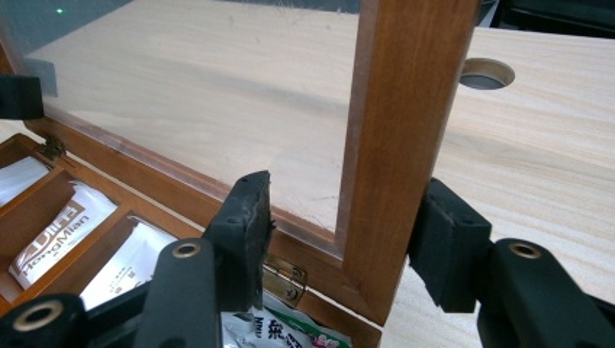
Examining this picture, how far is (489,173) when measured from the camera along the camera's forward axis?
0.666ft

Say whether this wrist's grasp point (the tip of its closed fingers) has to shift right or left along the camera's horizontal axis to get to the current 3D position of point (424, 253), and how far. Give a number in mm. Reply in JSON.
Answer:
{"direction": "right", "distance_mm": 21}

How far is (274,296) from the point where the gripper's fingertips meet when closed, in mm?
45

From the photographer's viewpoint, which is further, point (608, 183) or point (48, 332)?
point (608, 183)

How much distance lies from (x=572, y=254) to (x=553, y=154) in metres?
0.074

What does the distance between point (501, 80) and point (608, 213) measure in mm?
138

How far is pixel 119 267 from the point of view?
143 millimetres

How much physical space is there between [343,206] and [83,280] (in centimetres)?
13.0

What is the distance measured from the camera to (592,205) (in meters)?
0.179

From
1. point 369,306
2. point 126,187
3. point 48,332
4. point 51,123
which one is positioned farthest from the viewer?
point 51,123

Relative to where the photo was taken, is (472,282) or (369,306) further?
(369,306)

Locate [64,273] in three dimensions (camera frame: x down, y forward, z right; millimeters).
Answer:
(43, 135, -105)

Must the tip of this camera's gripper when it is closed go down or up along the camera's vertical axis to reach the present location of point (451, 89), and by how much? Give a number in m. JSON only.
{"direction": "up", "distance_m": 0.022}

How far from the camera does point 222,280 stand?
2.86 inches

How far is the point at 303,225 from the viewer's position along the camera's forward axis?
0.320 ft

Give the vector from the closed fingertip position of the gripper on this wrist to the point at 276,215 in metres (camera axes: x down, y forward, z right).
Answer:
(0.007, -0.009, -0.019)

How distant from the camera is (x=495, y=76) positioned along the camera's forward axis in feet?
0.890

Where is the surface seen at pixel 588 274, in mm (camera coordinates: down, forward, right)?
(50, 156, 140)

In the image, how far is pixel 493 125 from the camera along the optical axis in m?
0.230

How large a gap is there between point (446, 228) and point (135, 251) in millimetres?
138

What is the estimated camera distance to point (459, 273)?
0.231 feet

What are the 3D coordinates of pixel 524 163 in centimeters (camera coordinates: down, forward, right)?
(-0.7, 20.5, 14.2)

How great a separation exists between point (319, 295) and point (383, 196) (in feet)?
0.199

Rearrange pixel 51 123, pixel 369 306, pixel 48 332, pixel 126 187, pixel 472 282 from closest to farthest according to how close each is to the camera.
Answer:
pixel 48 332, pixel 472 282, pixel 369 306, pixel 126 187, pixel 51 123

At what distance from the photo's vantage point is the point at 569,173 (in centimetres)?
19.5

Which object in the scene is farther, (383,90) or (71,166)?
(71,166)

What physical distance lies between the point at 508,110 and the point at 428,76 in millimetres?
225
